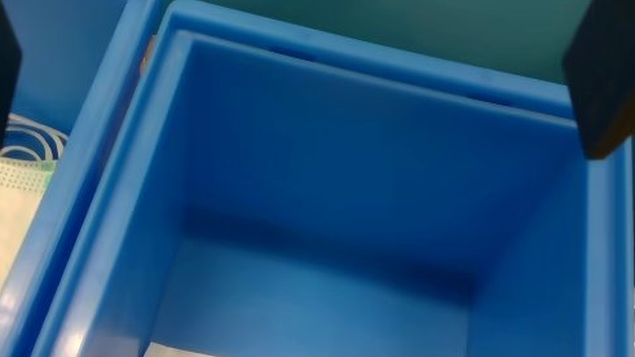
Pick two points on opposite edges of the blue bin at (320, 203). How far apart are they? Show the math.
Real span ~ 16.1 cm
Edge pixels: (82, 230), (630, 230)
Span in pixels = 630 - 82 = 548 px
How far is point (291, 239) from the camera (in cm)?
36.4
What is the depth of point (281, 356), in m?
0.336
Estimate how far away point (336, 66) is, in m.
0.263
